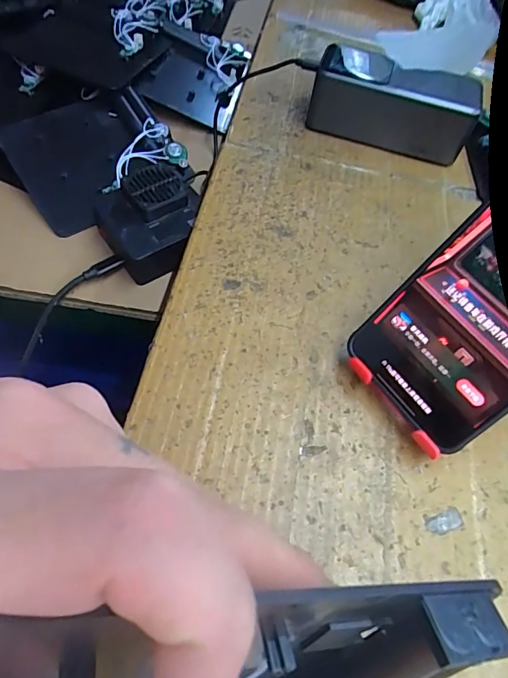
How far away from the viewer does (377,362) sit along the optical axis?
0.765ft

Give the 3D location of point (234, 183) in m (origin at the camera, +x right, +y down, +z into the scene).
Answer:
(-0.015, -0.116, 0.331)

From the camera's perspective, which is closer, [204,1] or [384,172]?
[384,172]

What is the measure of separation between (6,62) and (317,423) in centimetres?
43.4

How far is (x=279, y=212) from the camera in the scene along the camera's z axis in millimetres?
320

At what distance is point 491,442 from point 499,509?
0.115 ft

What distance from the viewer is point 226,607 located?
63mm

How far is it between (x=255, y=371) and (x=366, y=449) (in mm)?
73

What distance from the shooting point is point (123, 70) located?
0.414 metres

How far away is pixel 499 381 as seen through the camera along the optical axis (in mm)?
202

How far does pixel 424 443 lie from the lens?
0.216 m

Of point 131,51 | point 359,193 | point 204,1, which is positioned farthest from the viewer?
point 204,1

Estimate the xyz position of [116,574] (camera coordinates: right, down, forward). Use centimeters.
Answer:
(-1.8, 3.1, 5.8)

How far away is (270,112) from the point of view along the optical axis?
0.391m

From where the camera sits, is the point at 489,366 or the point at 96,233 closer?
the point at 489,366

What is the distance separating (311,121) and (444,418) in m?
0.276

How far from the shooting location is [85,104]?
16.02 inches

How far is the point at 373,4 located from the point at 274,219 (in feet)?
1.341

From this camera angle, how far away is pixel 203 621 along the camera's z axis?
62 millimetres

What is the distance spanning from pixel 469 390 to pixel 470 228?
7.7cm

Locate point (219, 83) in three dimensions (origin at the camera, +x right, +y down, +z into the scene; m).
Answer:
(-0.037, -0.272, 0.471)

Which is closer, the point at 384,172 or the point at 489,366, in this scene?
the point at 489,366

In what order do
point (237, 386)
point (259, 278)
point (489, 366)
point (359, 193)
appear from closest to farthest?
point (489, 366)
point (237, 386)
point (259, 278)
point (359, 193)
